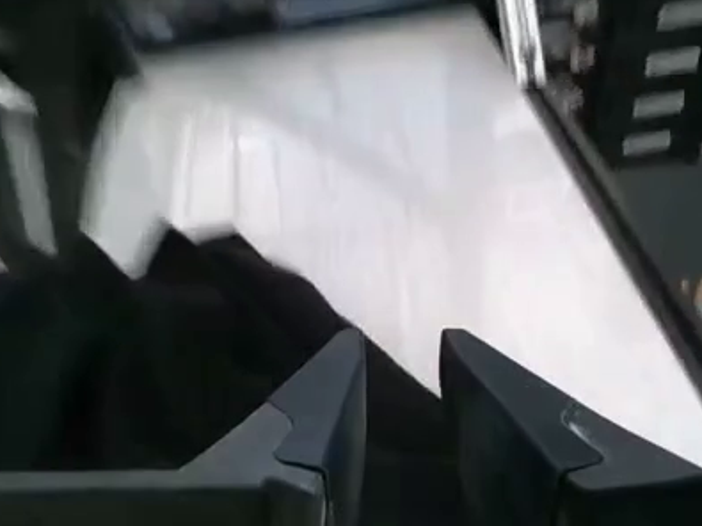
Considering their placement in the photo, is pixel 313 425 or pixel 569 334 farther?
pixel 569 334

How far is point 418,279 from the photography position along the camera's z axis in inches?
11.02

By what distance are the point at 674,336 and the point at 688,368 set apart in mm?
15

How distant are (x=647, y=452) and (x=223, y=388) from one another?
19.6cm

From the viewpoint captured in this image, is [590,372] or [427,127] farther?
[427,127]

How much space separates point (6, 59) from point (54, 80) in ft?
0.049

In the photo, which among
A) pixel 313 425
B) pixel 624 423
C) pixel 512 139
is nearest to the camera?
pixel 313 425

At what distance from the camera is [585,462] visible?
6.0 cm

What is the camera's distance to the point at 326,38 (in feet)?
1.505

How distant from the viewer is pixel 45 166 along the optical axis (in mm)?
181

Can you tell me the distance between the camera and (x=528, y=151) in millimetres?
332

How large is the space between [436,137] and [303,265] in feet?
0.410

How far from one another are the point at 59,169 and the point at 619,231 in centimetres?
24.3

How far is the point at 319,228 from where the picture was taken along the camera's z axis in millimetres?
313

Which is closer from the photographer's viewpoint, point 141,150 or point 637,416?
point 637,416

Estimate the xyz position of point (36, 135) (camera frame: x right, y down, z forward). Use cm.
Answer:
(-10.0, -4.0, 18.0)

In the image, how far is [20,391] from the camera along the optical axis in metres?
0.237

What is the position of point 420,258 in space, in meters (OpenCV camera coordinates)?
(0.034, -0.002, 0.289)

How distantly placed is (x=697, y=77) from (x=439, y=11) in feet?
0.776

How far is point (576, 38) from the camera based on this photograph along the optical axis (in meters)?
0.469

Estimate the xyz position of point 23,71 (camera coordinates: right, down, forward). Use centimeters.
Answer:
(-10.2, -6.0, 17.7)

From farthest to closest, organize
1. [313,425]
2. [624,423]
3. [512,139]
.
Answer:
[512,139]
[624,423]
[313,425]

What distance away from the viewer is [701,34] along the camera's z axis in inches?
18.45
